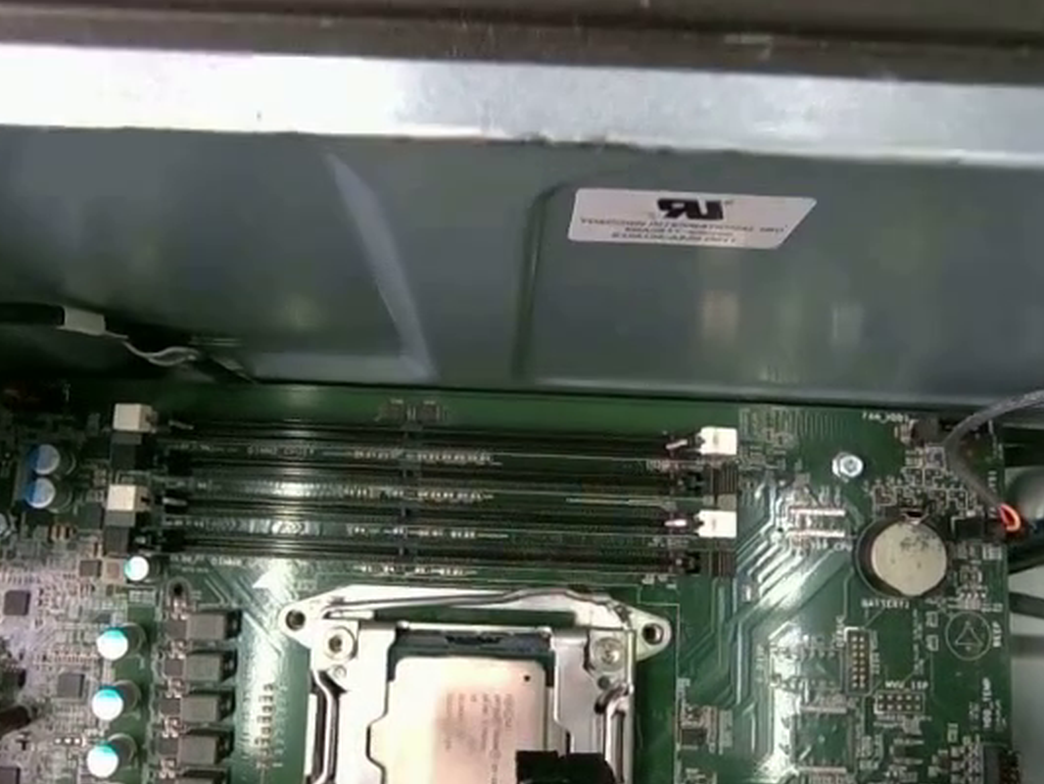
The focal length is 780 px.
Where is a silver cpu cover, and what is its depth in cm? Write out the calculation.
Pixel: (435, 681)
Edge pixels: (308, 723), (631, 734)
Apparent size = √((631 − 308)² + (734 − 723)²) = 323 px
True size ≈ 8.2 cm
Depth = focal length × true size ÷ apparent size = 780 × 8.2 ÷ 323 = 19.8 cm
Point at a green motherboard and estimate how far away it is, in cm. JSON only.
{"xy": [823, 696], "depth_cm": 20.3}
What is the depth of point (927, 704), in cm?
20.3
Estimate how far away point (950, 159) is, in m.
0.064
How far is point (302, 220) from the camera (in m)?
0.114
